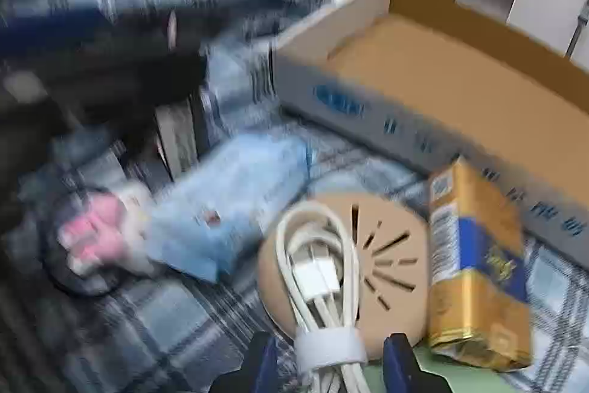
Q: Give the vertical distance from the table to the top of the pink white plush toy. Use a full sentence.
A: Measured up from the table, the highest point of the pink white plush toy is at 30 mm.
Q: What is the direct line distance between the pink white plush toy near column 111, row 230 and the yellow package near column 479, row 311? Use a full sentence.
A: A string stretched from the pink white plush toy near column 111, row 230 to the yellow package near column 479, row 311 would measure 154 mm.
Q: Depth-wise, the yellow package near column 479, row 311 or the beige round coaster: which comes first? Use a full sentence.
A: Comparing the yellow package near column 479, row 311 and the beige round coaster, the smaller distance from the camera belongs to the yellow package.
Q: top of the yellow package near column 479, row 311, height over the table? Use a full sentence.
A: Measured up from the table, the highest point of the yellow package near column 479, row 311 is at 39 mm.
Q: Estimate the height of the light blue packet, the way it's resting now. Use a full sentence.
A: The light blue packet stands 34 mm high.
